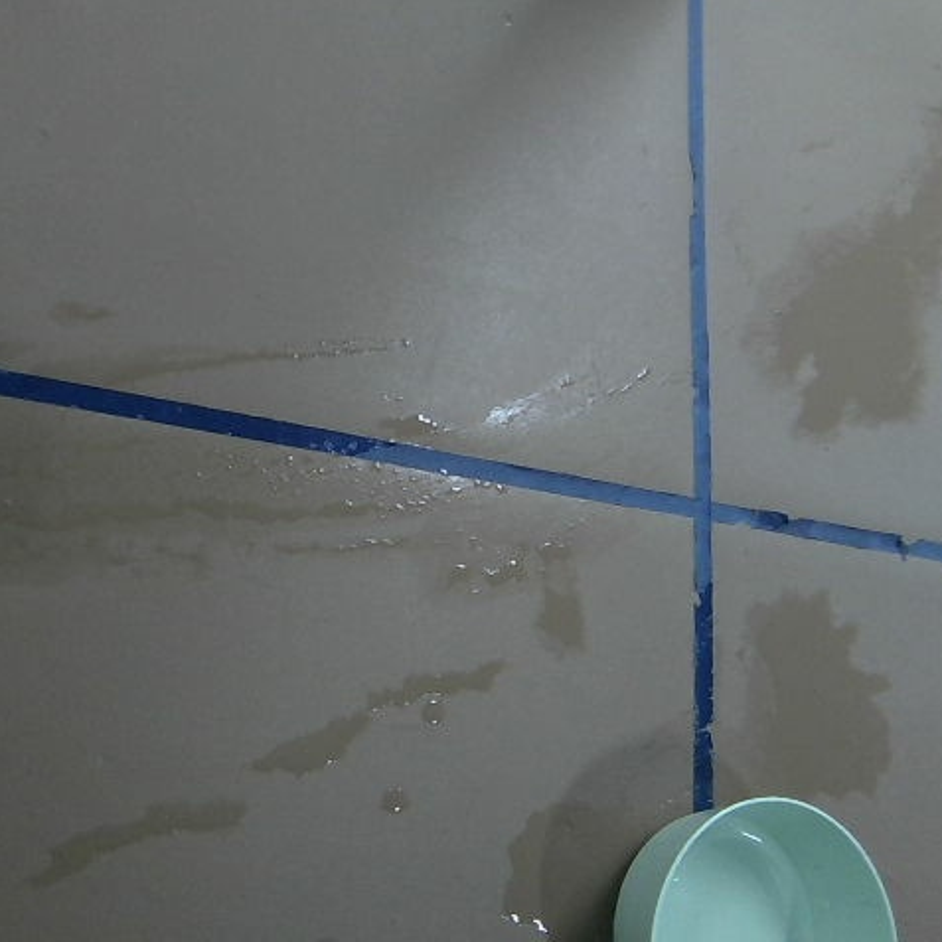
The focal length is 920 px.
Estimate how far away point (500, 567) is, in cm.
40.2
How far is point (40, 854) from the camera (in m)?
0.32
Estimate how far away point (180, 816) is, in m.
0.34
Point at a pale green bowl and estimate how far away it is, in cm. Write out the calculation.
Location: (761, 875)
Endpoints: (628, 868), (875, 868)
Size in the image = 875 - 628 = 247 px
Real size ≈ 10.2 cm
Depth = focal length × real size / size in the image = 920 × 10.2 / 247 = 38.0 cm
